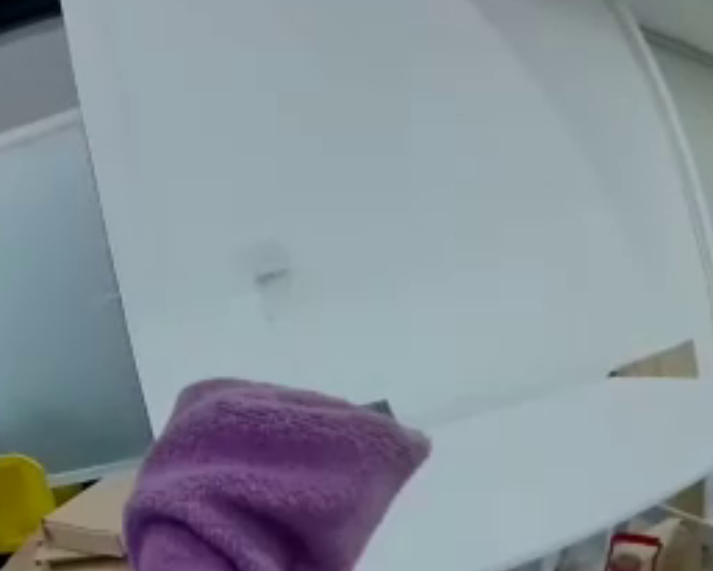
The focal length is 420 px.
> Where along the depth axis is point <367, 389>, counting from the camera? (Unit: centimeters)
I'd say 110.7 cm.
> Where along the depth axis is point <176, 234>, counting from the camera? (Unit: centimeters)
I'd say 99.5 cm.
> Where along the depth axis is point <273, 20>, counting from the camera? (Unit: centimeters)
I'd say 124.4 cm.
> Where along the depth axis is point <459, 189>, counting from the camera? (Unit: centimeters)
I'd say 134.7 cm.
> Where along the depth axis is point <145, 530>, counting from the camera? (Unit: centimeters)
I'd say 8.2 cm.
> Where along the depth axis is point <120, 239>, counting from the camera? (Unit: centimeters)
I'd say 91.9 cm.
